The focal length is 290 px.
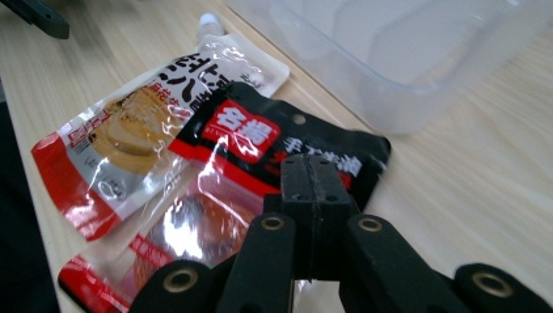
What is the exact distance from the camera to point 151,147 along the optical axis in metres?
0.172

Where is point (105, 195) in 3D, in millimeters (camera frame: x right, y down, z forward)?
(-97, 22, 161)

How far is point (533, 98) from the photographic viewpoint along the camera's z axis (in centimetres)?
17.6

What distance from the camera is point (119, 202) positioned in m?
0.161

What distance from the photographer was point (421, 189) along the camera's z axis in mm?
156

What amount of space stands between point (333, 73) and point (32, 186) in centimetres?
20.6

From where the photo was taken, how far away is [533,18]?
0.196 meters

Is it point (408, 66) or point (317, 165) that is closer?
point (317, 165)

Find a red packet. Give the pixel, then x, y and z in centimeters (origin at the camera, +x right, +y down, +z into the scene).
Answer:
[215, 215], at (-3.1, 3.0, 14.7)

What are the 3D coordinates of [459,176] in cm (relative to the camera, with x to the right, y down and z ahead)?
(10.1, 1.1, 15.7)

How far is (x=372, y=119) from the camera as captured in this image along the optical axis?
0.163 m

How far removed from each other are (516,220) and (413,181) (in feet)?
0.167

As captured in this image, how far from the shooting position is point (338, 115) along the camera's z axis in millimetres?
186

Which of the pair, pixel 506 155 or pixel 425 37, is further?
pixel 425 37

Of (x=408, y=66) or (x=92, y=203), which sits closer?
(x=92, y=203)

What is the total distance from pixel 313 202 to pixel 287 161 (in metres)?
0.033

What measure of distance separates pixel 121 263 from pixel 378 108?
158 mm

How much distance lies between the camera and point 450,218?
0.147 meters
